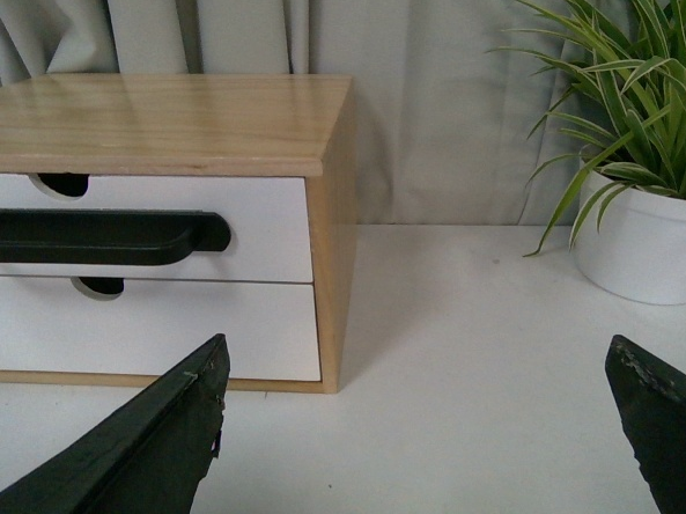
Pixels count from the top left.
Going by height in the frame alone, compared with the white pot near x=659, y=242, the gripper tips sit lower.
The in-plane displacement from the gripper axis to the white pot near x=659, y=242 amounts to 27.7 cm right and 15.7 cm down.
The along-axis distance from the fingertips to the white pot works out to 31.6 cm.
